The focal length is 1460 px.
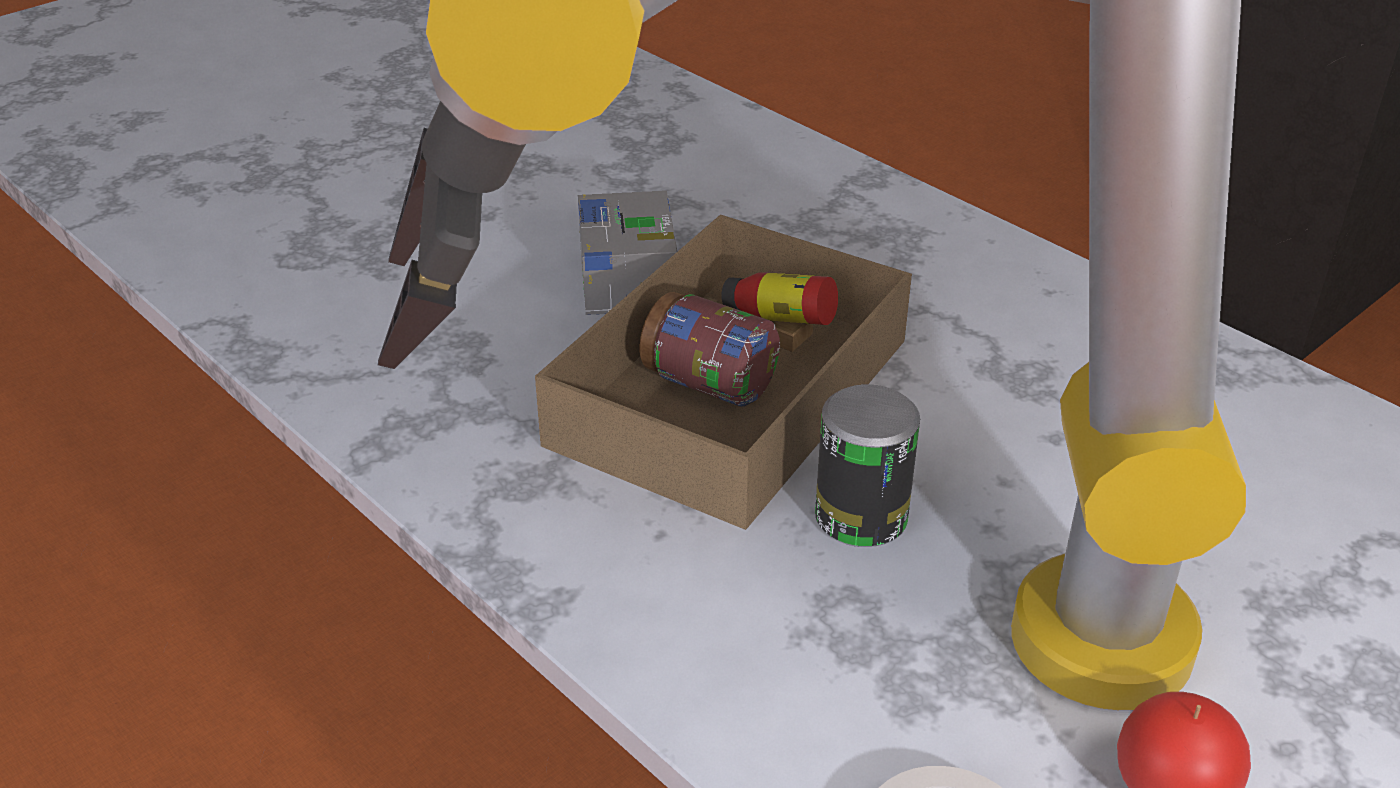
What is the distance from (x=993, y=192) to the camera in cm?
299.9

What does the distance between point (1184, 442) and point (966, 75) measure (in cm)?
268.2

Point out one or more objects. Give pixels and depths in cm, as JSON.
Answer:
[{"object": "jar", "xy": [710, 347], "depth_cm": 123.8}, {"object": "can", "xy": [866, 465], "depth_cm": 108.7}]

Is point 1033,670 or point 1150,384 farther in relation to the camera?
point 1033,670

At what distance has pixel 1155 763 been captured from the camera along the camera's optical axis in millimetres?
908

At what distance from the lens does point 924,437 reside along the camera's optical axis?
1251 mm

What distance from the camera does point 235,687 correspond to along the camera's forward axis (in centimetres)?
195.1

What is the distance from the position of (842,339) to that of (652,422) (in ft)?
0.920

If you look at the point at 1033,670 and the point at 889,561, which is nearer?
the point at 1033,670

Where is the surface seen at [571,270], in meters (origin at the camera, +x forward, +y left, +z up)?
(1.456, 0.128, 0.123)

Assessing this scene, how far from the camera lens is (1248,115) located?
2.401 m

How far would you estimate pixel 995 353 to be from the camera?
1348 millimetres

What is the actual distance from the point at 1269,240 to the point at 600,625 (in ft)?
5.868

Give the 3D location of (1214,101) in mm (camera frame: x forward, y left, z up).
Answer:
(767, -270, 154)

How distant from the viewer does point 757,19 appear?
12.079 ft

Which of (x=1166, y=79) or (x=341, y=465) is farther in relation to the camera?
(x=341, y=465)

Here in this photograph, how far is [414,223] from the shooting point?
2.981ft

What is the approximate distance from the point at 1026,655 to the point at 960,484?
20.0 cm
